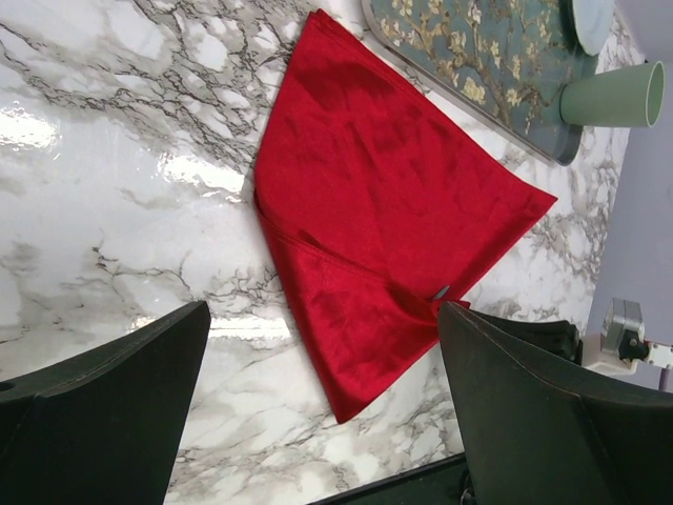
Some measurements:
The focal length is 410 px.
The z-distance from the camera to pixel (348, 430) is 0.41 m.
Between pixel (348, 430) and pixel (224, 76), the distance is 0.34 m.
Comparing how far pixel (373, 92) and pixel (645, 129) are from the camera, the farther is pixel (645, 129).
From pixel (645, 129) to pixel (565, 486) it is 0.97 m.
As the crow flies, pixel (373, 92) to pixel (603, 338) is 0.30 m.
The z-distance from the camera to pixel (565, 486) is 0.07 m.
Pixel (224, 76) lies at roughly 0.28 m from the camera.
